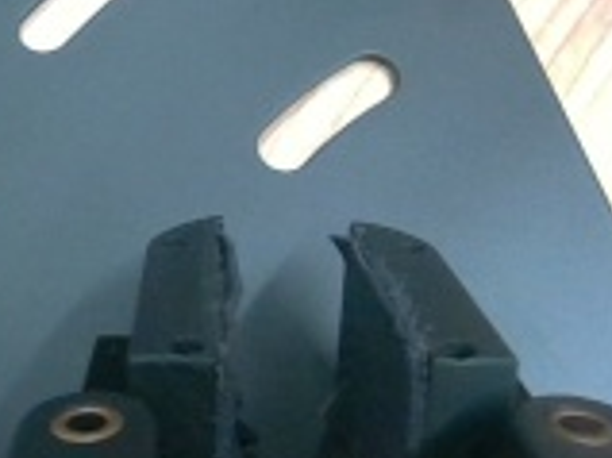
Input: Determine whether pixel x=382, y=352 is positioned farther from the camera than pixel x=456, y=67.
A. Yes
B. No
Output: B
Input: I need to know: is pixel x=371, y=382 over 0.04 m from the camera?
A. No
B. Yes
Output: B
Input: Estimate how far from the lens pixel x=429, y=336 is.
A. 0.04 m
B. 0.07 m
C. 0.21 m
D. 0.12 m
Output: B
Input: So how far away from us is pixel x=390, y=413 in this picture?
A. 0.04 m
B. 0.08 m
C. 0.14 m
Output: B
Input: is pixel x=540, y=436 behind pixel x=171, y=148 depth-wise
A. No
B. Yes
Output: A
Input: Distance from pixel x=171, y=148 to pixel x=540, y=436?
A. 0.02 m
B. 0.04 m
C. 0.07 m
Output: C
